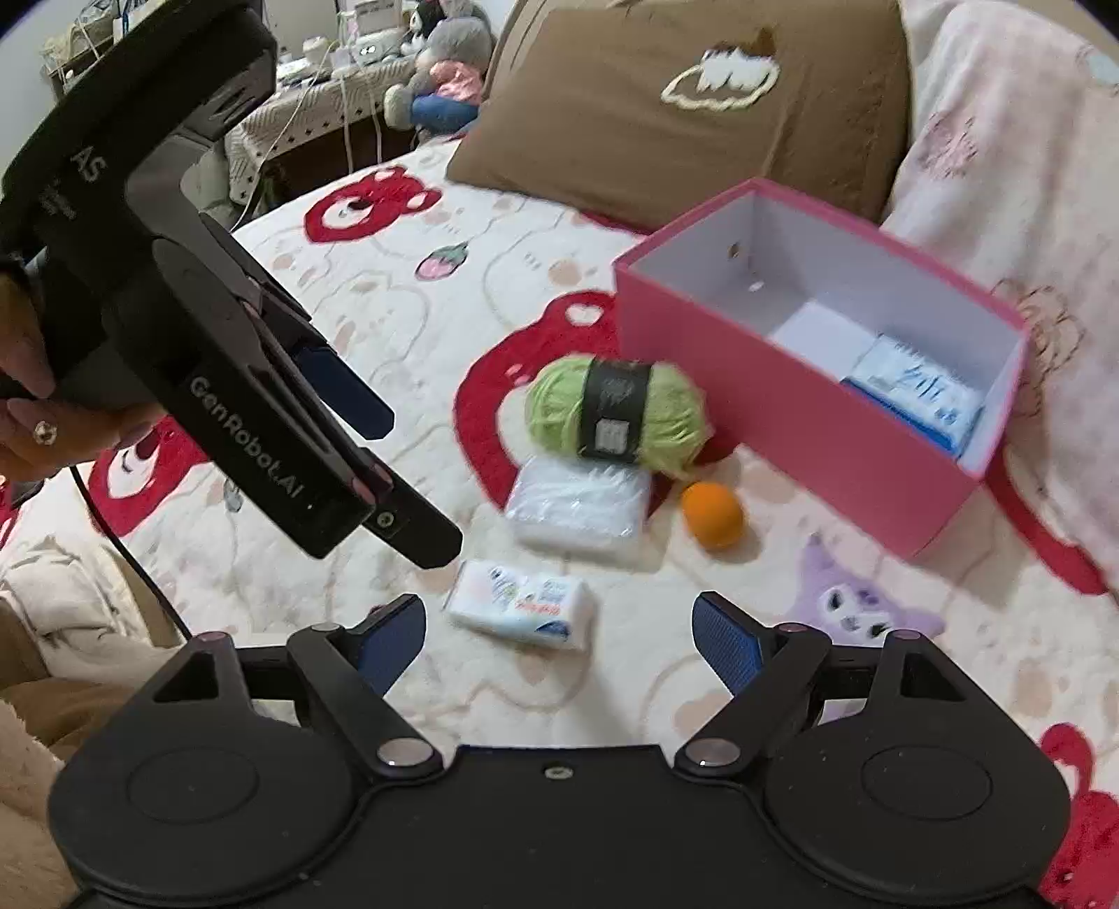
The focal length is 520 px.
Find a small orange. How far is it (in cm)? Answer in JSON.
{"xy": [713, 512], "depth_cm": 32.1}
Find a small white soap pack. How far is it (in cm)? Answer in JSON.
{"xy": [550, 610], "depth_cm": 30.4}
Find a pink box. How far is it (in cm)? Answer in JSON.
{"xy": [763, 291], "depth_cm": 47.3}
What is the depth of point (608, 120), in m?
0.529
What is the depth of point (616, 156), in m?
0.532
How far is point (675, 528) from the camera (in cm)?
35.2
